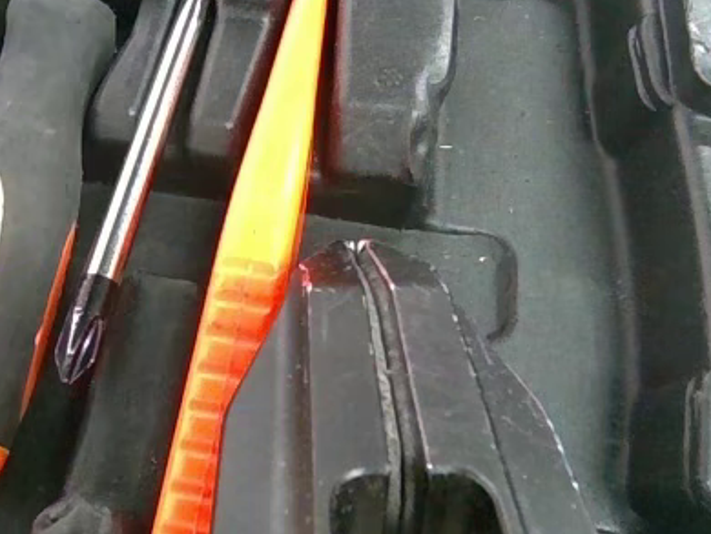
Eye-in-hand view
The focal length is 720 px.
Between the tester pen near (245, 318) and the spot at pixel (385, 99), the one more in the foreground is the tester pen near (245, 318).
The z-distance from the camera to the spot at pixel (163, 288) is 10.3 cm.
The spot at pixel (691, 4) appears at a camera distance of 12.3 cm.
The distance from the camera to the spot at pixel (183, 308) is 10.1 cm.
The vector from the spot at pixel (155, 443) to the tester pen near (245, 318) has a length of 2.1 cm.
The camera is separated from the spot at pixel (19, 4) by 11.0 cm.
